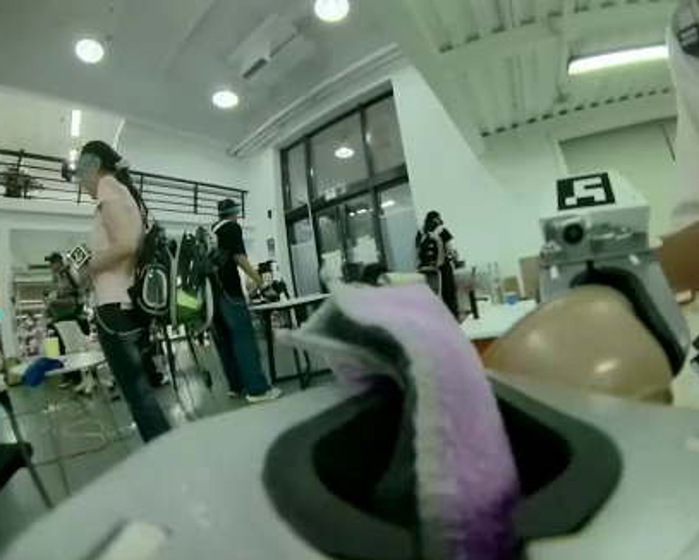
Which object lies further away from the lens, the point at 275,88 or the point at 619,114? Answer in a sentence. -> In this photo, of the point at 275,88 and the point at 619,114, the more distant one is the point at 275,88.
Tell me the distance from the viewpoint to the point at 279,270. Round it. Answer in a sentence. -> The camera sees the point at 279,270 at a depth of 598 centimetres.
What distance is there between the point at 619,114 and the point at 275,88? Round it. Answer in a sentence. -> The point at 619,114 and the point at 275,88 are 631 centimetres apart.
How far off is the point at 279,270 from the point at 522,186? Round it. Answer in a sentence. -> The 3D distance between the point at 522,186 and the point at 279,270 comes to 511 centimetres.
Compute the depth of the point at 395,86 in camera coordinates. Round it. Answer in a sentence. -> The picture puts the point at 395,86 at a depth of 376 centimetres.
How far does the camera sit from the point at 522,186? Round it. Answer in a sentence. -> The camera is separated from the point at 522,186 by 280 centimetres.
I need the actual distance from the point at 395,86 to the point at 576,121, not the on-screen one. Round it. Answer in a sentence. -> Measured point to point, the point at 395,86 and the point at 576,121 are 305 centimetres apart.
